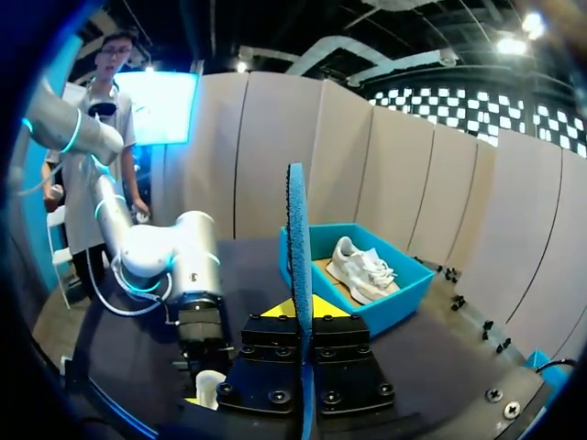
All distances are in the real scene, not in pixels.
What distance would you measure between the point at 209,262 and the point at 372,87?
20.421 feet

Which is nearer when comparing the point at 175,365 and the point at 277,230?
the point at 175,365

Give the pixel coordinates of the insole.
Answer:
[299,275]

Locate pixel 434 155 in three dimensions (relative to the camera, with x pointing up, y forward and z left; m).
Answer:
(0.842, 1.847, -1.531)

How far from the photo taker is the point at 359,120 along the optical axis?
1816 mm

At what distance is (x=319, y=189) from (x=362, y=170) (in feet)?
2.17

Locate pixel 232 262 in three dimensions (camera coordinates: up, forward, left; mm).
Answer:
(-127, 617, 253)

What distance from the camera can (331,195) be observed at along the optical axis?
1.97 metres

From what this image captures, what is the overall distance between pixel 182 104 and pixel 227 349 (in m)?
1.76

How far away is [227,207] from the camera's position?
5.621 feet

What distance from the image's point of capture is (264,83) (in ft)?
4.44

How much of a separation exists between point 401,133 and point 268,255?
2074 mm

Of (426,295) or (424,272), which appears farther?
(426,295)

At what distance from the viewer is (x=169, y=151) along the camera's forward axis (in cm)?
139.6

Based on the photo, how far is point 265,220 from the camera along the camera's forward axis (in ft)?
5.96

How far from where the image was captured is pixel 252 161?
5.264ft

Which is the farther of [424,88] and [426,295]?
[424,88]

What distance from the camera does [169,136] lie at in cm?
117.7
